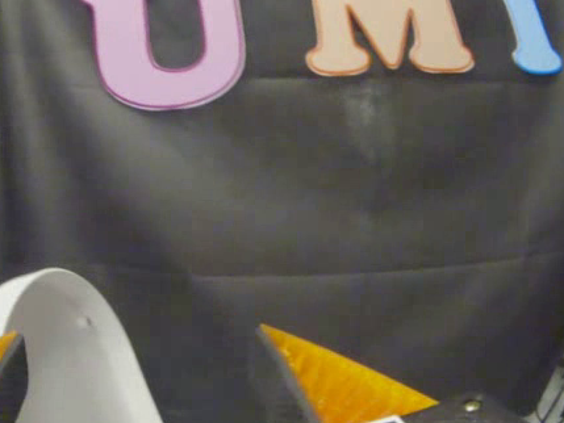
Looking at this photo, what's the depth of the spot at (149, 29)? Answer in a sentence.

The spot at (149, 29) has a depth from the camera of 26.8 inches.

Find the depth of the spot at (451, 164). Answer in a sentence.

The range from the camera to the spot at (451, 164) is 30.3 inches.

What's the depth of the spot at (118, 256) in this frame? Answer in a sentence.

The picture puts the spot at (118, 256) at a depth of 28.3 inches.

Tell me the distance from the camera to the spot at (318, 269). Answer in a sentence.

The distance from the camera to the spot at (318, 269) is 29.7 inches.

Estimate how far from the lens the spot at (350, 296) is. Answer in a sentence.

The camera depth at the spot at (350, 296) is 30.0 inches.

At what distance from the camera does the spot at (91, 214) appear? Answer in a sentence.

From where the picture was taken, the spot at (91, 214) is about 27.6 inches away.

